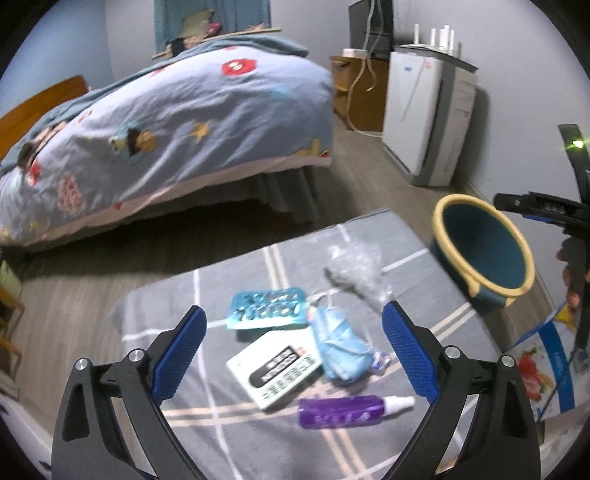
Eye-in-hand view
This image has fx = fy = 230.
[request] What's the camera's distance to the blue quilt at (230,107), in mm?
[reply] approximately 381 mm
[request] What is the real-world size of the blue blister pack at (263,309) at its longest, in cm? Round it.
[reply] approximately 10 cm
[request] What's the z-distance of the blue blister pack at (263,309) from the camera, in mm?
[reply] approximately 273 mm
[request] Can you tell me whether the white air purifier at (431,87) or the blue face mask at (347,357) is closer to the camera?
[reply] the blue face mask
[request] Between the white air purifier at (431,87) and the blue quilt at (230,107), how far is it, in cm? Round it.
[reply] approximately 71 cm
